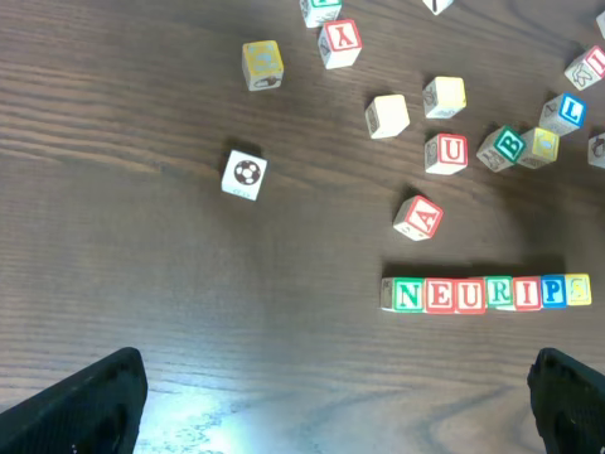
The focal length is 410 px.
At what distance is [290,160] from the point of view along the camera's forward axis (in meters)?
0.383

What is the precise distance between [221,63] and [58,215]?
0.627 ft

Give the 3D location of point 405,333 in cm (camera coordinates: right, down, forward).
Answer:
(9.7, 10.0, 37.7)

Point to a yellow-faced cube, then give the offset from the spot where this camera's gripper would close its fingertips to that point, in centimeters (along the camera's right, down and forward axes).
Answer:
(577, 290), offset (26.5, 2.9, 28.6)

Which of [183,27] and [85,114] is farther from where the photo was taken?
[183,27]

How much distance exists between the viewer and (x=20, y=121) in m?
0.350

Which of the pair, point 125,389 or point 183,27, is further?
point 183,27

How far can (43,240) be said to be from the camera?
1.113ft

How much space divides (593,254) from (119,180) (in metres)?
0.484

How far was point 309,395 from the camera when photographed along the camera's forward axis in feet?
1.165

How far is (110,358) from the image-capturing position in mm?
90

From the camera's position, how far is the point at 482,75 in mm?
435

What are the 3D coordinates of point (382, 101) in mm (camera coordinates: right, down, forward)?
(74, -116, 374)

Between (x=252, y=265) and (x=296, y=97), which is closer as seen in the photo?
(x=252, y=265)

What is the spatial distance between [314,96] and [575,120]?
0.278m

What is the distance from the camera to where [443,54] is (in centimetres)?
43.0

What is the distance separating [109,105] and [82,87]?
0.026 meters

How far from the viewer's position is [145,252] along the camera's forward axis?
35.1 centimetres
